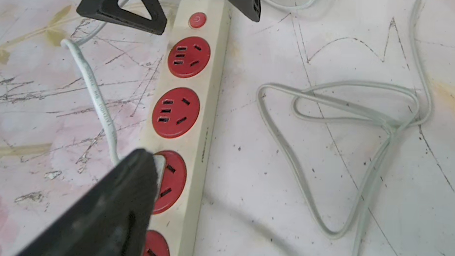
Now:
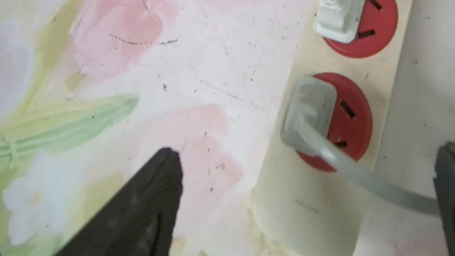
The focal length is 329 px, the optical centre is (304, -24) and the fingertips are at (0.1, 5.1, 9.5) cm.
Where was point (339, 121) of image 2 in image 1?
out of view
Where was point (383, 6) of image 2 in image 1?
[176, 169]
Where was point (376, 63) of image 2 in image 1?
[173, 212]
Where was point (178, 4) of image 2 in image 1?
[19, 224]
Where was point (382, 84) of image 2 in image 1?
[177, 226]
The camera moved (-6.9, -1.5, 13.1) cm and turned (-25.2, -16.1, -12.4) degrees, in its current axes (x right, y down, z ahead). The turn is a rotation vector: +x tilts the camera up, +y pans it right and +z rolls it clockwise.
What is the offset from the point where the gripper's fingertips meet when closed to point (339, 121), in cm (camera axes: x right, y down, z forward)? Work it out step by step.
Match in image 1: out of view, so can't triangulate
Depth ≈ 13.5 cm
Right of the camera ≈ 1.4 cm
Down from the camera ≈ 5.6 cm
Offset = (right, down, depth) - fingertips = (1.4, 5.6, 13.5) - (0.1, 5.1, 9.5) = (1.3, 0.5, 4.0) cm
Is that point where the fingertips would close? no
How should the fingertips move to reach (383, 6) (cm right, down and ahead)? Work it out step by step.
Match in image 1: (176, 169)
Lens distortion: small
Without the rotation = (176, 169) rotated by (25.2, 16.1, 12.4) degrees = (267, -17)
Parallax in x = 267 - 383 = -116 px
Pixels from centre = 267 - 304 = -37 px
Depth = (focal length · move right - pixels from centre · move ahead) / parallax = (329 · (-6.9) - (-37) · 13.1) / (-116) = (-2270.1 - (-484.7)) / (-116) = -1785.4 / (-116) = 15.4 cm
Right of the camera = (x - centre x) · depth / focal length = (383 - 304) · 15.4 / 329 = 3.7 cm
Down from the camera = (y - centre y) · depth / focal length = (6 - (-24)) · 15.4 / 329 = 1.4 cm
Offset = (right, down, depth) - fingertips = (3.7, 1.4, 15.4) - (0.1, 5.1, 9.5) = (3.6, -3.7, 5.9) cm
Is that point where the fingertips would close? no
